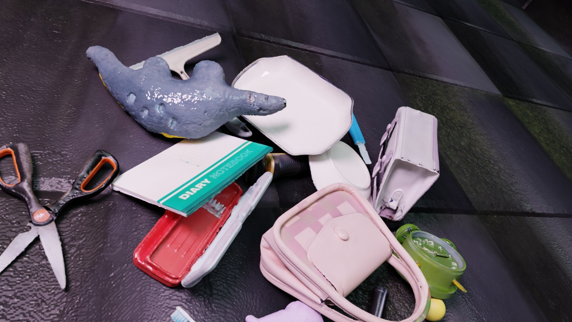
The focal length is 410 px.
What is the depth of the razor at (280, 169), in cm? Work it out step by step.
Opposite edges: (244, 174), (308, 161)
Real span parallel to the image plane: about 11.8 cm
Span in the image = sqrt((308 - 244)^2 + (174 - 161)^2) = 65 px
Distance = focal length * real span / span in the image = 410 * 11.8 / 65 = 74.4 cm
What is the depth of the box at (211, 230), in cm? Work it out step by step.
Opposite edges: (267, 172), (174, 286)
Real span parallel to the image plane: about 20.5 cm
Span in the image = sqrt((267 - 174)^2 + (286 - 172)^2) = 147 px
Distance = focal length * real span / span in the image = 410 * 20.5 / 147 = 57.2 cm
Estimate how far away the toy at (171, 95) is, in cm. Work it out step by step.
Opposite edges: (101, 80), (286, 104)
Real span parallel to the image plane: about 31.1 cm
Span in the image = sqrt((286 - 101)^2 + (104 - 80)^2) = 187 px
Distance = focal length * real span / span in the image = 410 * 31.1 / 187 = 68.2 cm
